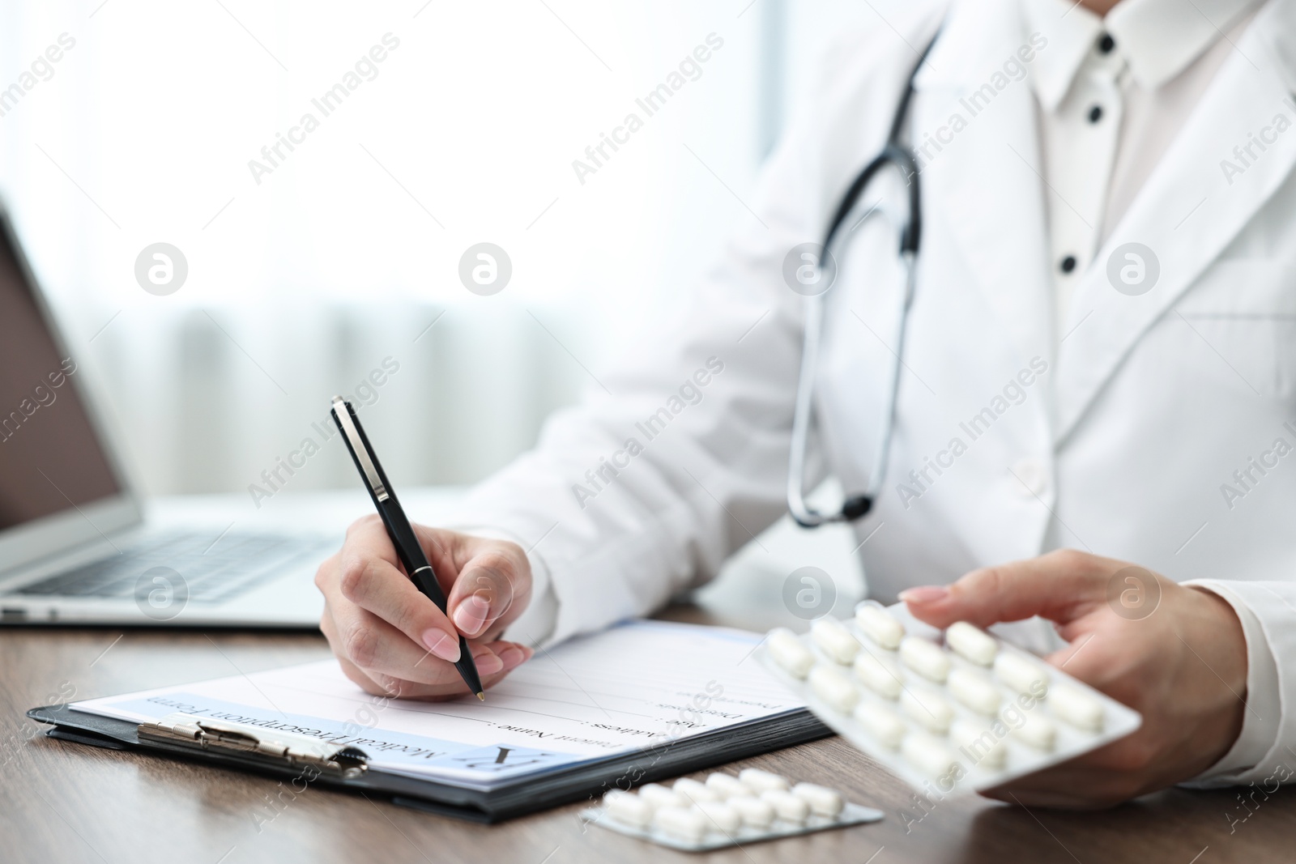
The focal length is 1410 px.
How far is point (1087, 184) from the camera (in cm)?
73.7
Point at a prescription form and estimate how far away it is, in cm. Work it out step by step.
Pixel: (516, 714)
Opposite edges: (75, 708), (801, 704)
Span in pixels = sqrt((801 - 75)^2 + (708 - 704)^2) = 726 px
True span ≈ 27.5 cm
Distance from the camera = focal length * true span / span in pixels = 1410 * 27.5 / 726 = 53.4 cm
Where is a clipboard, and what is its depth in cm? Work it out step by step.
Pixel: (410, 788)
Opposite edges: (34, 717), (824, 736)
Span in pixels = sqrt((824 - 34)^2 + (736 - 717)^2) = 790 px
True span ≈ 26.6 cm
Distance from the camera = focal length * true span / span in pixels = 1410 * 26.6 / 790 = 47.5 cm
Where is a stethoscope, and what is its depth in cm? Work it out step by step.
Pixel: (816, 325)
Opposite edges: (812, 527), (932, 41)
Span in pixels = sqrt((932 - 812)^2 + (527 - 41)^2) = 501 px
True span ≈ 28.2 cm
Distance from the camera = focal length * true span / span in pixels = 1410 * 28.2 / 501 = 79.4 cm
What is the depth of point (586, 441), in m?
0.784
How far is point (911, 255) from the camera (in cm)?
77.6
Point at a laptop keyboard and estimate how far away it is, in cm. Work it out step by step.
Pixel: (189, 563)
Opposite edges: (16, 591), (321, 550)
Span in pixels = sqrt((321 - 16)^2 + (591 - 550)^2) = 308 px
True span ≈ 17.1 cm
Distance from the camera = focal length * true span / span in pixels = 1410 * 17.1 / 308 = 78.3 cm
